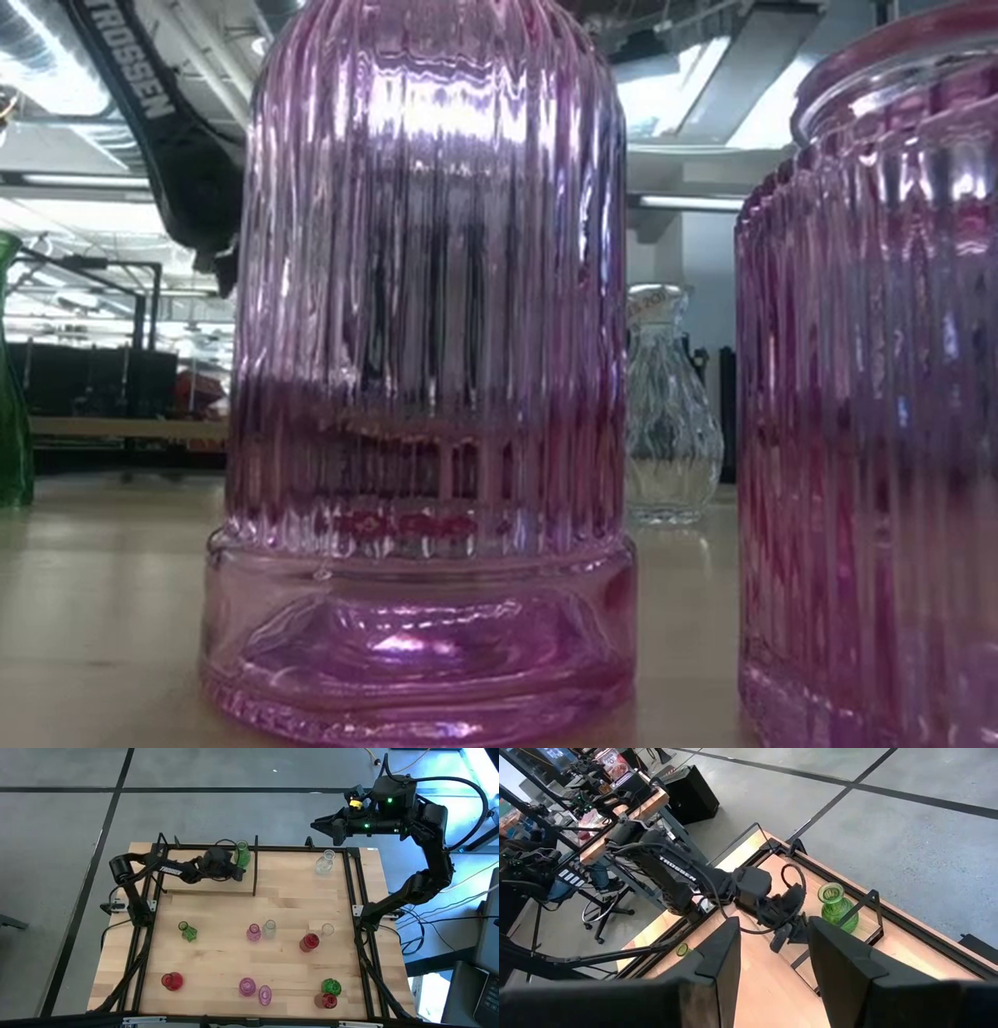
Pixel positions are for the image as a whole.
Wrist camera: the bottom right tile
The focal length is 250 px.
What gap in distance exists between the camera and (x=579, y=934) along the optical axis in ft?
9.074

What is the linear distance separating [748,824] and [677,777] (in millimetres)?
1044

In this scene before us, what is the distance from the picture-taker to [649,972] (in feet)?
2.712

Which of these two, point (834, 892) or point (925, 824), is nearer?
point (834, 892)

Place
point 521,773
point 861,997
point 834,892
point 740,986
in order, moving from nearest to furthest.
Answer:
point 861,997 → point 834,892 → point 740,986 → point 521,773

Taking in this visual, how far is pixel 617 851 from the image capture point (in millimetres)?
539

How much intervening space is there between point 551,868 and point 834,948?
93.76 inches

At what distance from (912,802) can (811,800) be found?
0.882 meters

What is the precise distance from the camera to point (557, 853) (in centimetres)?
193.8

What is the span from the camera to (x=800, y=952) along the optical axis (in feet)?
1.937

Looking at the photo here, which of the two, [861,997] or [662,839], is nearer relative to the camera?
[861,997]

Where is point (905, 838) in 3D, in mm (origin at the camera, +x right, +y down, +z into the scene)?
(1079, -325, 1709)

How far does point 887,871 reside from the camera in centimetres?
161.8

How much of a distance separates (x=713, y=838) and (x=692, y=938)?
85.26 inches

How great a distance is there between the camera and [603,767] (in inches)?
79.60

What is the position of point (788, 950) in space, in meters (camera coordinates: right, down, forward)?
(0.101, 0.156, 0.609)

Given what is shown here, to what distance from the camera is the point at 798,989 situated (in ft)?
1.906
